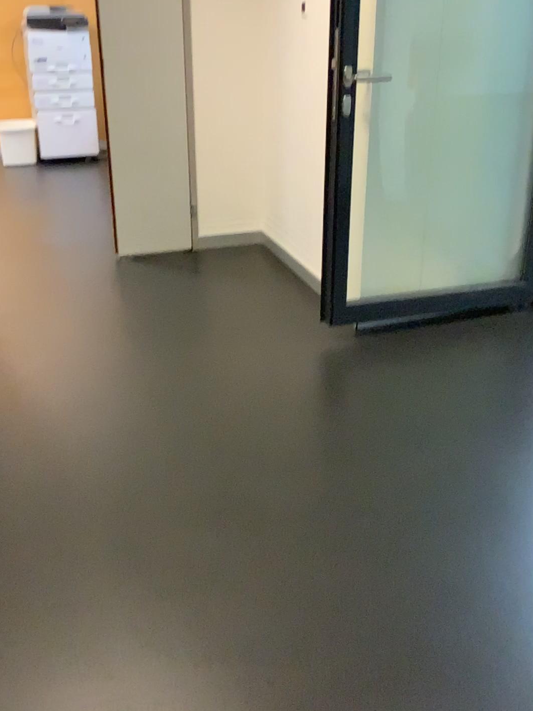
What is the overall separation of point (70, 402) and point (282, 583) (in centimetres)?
124

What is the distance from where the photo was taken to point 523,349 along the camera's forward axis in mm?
3272

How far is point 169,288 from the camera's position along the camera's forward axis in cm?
406

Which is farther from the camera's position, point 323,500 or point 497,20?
point 497,20

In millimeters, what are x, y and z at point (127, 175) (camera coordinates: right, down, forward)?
(-755, -976, 4293)

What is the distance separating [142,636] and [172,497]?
559mm

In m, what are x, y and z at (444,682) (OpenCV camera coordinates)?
(0.38, 0.70, 1.78)

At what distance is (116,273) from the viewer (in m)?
4.28

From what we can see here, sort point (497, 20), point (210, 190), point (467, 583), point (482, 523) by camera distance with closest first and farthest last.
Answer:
point (467, 583)
point (482, 523)
point (497, 20)
point (210, 190)

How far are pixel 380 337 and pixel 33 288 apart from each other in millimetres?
1819

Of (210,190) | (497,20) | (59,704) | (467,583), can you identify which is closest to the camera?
(59,704)

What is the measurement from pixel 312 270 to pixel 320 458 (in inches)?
63.2

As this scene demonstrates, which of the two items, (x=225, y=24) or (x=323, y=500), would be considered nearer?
(x=323, y=500)

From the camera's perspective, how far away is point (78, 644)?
188 cm

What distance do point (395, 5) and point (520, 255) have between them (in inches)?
47.0

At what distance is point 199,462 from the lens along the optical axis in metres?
2.57

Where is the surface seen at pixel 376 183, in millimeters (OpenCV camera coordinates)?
(445, -696, 3225)

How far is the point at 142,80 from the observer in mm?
4114

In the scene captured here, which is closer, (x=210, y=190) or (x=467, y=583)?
(x=467, y=583)

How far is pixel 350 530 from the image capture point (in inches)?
88.4

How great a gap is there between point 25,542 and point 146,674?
0.61 metres

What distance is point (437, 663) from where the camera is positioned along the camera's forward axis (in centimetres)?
183

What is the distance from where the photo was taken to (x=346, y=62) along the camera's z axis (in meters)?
2.97
